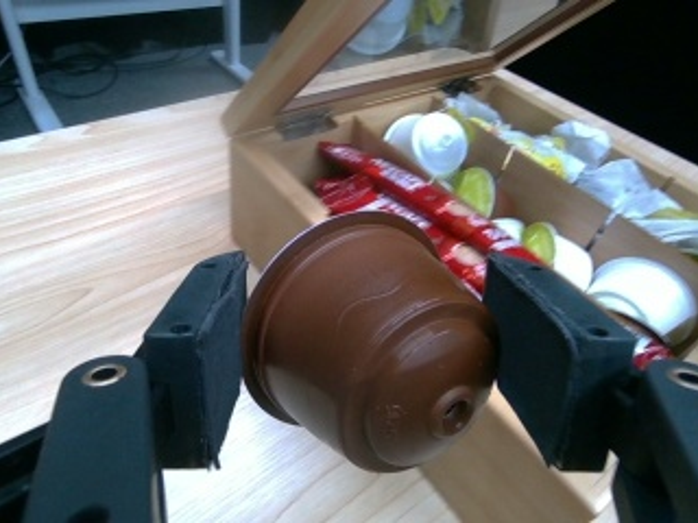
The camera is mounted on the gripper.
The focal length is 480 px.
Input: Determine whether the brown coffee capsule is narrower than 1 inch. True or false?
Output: False.
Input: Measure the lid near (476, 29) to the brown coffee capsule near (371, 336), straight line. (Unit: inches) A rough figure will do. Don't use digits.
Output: Eleven inches.
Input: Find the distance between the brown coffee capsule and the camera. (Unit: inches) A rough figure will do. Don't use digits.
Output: Three inches.
